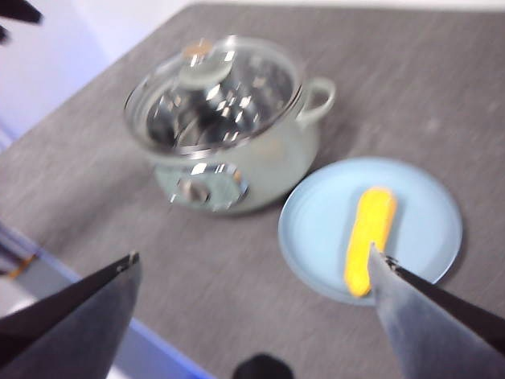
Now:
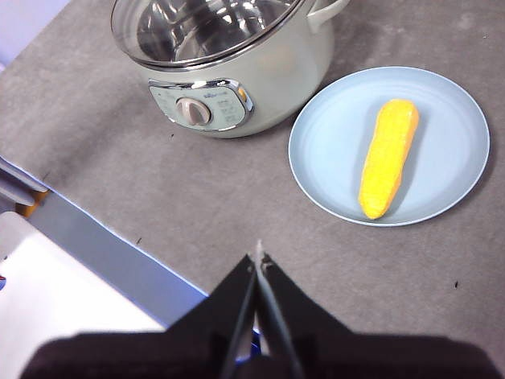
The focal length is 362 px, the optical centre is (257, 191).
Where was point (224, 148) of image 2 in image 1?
[219, 224]
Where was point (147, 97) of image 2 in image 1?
[148, 175]
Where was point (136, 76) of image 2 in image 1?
[138, 156]
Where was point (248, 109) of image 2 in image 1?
[242, 191]
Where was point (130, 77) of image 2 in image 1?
[134, 156]
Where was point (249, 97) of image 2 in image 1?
[244, 181]
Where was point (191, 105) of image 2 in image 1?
[191, 185]
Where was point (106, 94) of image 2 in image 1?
[109, 170]
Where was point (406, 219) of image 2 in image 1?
hidden
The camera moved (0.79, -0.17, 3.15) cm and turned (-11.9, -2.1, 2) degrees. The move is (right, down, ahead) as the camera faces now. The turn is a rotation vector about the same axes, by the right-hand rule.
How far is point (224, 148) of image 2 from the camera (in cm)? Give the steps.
In image 1: (219, 224)
Lens distortion: small
With the camera's turn undone = (219, 224) rotated by (11.9, 2.1, -2) degrees = (232, 150)
Disparity in x = 232 − 224 = 8 px, too small to triangulate
Estimated depth ≈ 47.3 cm
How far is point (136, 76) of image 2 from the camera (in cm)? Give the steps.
In image 1: (138, 156)
Lens distortion: small
With the camera's turn undone = (138, 156) rotated by (11.9, 2.1, -2) degrees = (145, 82)
Disparity in x = 145 − 136 = 9 px, too small to triangulate
Estimated depth ≈ 59.5 cm
